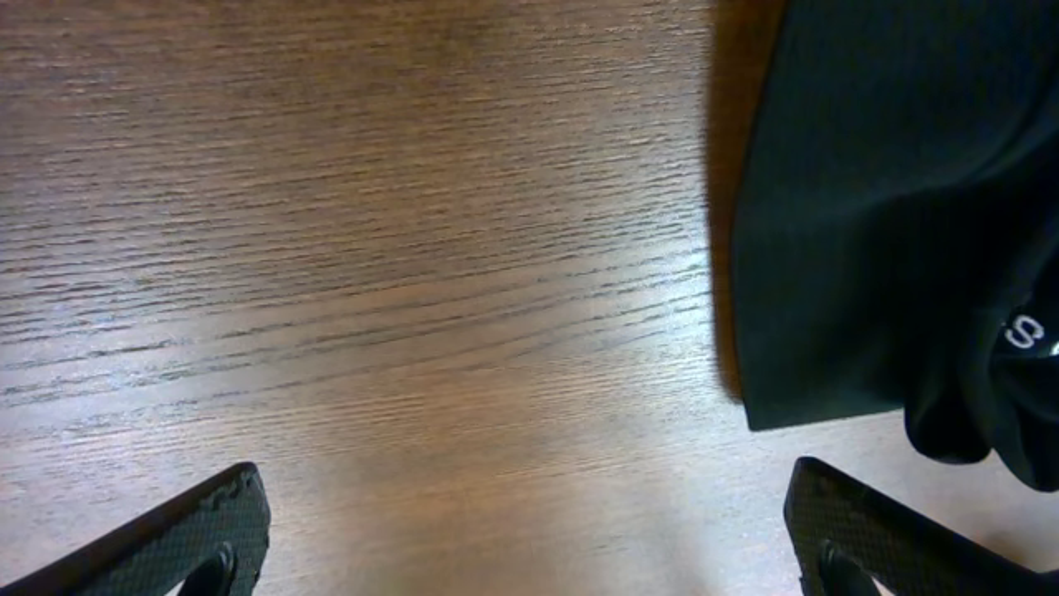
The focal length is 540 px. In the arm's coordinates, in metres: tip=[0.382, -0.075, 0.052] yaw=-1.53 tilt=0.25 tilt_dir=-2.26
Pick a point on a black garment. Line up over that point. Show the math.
Black garment: at (896, 240)
Where the gripper would land: (484, 288)
Error right in the image ~ 0.117 m
Error up in the image ~ 0.009 m
Image right, in the arm's axes = (cos(yaw), sin(yaw)) = (cos(-1.53), sin(-1.53)) = (0.041, -0.999)
Image up, in the arm's axes = (-sin(yaw), cos(yaw)) = (0.999, 0.041)
Move = error right * image right + error up * image up = 0.117 * (0.041, -0.999) + 0.009 * (0.999, 0.041) = (0.014, -0.117) m
New position = tip + move = (0.382, -0.075) + (0.014, -0.117) = (0.396, -0.192) m
Distance to move = sqrt(0.014**2 + (-0.117)**2) = 0.118 m
Lined up before the move (within 0.02 m)? 0.118 >= 0.02, so no
